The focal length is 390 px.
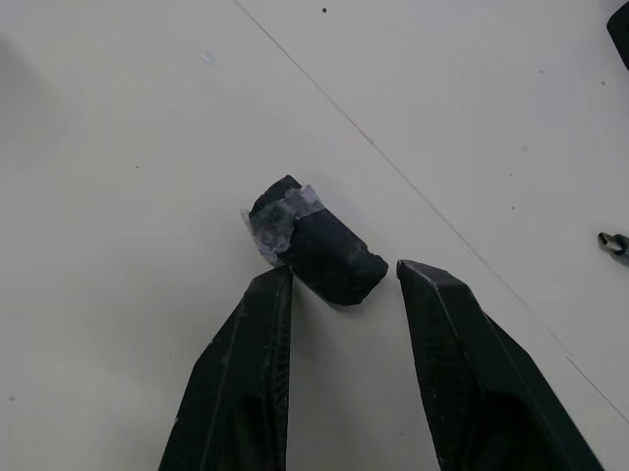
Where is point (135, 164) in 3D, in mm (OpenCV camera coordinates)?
(-48, -20, 106)

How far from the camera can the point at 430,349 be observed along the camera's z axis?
0.250ft

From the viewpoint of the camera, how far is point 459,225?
5.10 inches

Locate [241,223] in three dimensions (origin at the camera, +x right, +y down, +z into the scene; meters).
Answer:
(-0.019, -0.003, 0.105)

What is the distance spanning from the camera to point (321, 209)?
9.9 cm

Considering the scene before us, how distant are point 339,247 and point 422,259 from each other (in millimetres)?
37

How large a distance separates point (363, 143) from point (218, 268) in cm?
6.5

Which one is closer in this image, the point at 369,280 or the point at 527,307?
the point at 369,280

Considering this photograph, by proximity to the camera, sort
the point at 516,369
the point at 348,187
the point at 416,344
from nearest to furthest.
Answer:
1. the point at 516,369
2. the point at 416,344
3. the point at 348,187

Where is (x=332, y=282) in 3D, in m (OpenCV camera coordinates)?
(0.006, 0.012, 0.098)

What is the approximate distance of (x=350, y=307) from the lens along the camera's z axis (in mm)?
105

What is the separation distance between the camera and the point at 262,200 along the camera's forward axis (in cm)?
10.0

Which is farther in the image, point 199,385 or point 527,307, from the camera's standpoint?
point 527,307

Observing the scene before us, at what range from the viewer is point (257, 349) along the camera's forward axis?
0.066 metres

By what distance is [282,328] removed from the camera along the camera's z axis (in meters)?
0.073

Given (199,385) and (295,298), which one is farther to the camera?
(295,298)

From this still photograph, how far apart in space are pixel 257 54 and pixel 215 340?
0.341 ft

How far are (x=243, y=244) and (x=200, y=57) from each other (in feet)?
0.223

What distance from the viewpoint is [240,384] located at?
61 millimetres

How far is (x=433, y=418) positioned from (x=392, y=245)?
0.176ft

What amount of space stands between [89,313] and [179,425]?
4.9 centimetres

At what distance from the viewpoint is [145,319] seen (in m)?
0.094

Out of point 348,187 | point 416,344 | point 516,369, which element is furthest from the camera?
point 348,187
